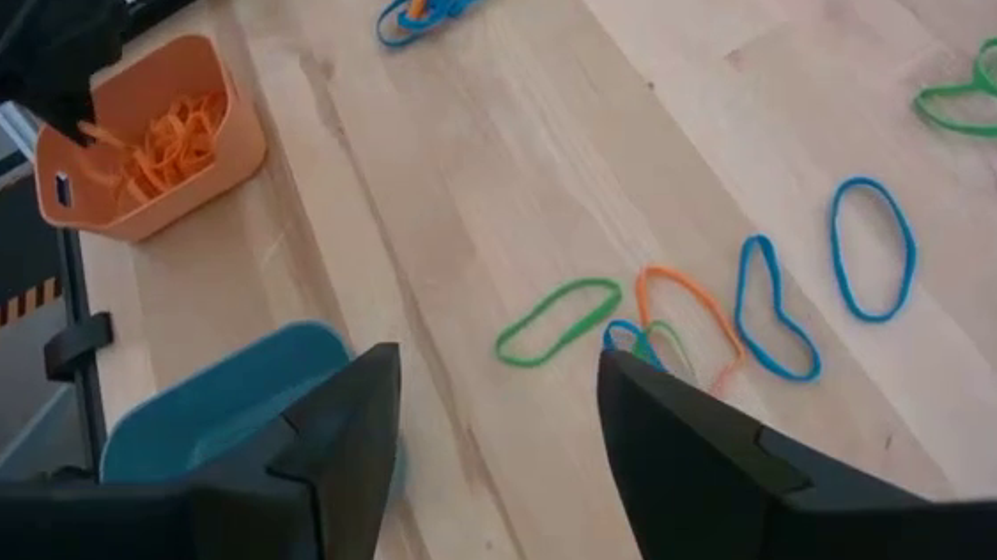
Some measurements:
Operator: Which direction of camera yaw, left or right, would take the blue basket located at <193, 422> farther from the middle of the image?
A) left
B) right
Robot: B)
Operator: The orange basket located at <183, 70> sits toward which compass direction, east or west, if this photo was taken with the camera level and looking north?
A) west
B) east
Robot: A)
